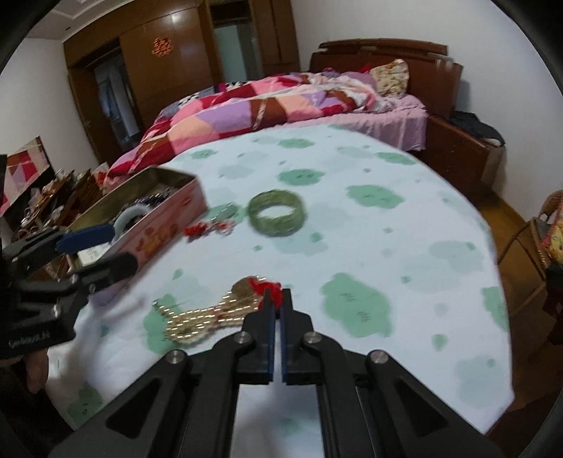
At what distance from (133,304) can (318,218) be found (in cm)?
21.7

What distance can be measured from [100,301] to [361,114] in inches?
51.93

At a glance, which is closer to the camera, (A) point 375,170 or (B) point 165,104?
(A) point 375,170

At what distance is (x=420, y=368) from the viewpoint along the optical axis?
0.10 m

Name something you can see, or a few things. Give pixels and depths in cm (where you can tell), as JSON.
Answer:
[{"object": "green bangle", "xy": [277, 212]}, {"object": "table", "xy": [405, 218], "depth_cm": 20.4}]

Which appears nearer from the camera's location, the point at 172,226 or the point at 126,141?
the point at 172,226

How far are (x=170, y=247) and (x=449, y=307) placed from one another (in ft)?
0.94

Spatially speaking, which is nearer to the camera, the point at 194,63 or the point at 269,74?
the point at 194,63

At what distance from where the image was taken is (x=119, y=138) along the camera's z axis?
9.984ft

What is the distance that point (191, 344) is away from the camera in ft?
0.49

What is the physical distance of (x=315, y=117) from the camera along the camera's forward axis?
957mm

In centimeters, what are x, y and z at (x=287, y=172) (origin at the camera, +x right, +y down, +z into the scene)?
(1.8, -10.0, 30.6)

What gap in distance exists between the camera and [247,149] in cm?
38.4

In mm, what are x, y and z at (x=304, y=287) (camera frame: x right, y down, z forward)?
(25, 39, 173)

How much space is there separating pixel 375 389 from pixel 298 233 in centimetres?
17.7

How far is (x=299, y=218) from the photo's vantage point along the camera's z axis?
0.22m

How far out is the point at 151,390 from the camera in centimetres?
5.0

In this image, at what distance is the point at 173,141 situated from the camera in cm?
80.6
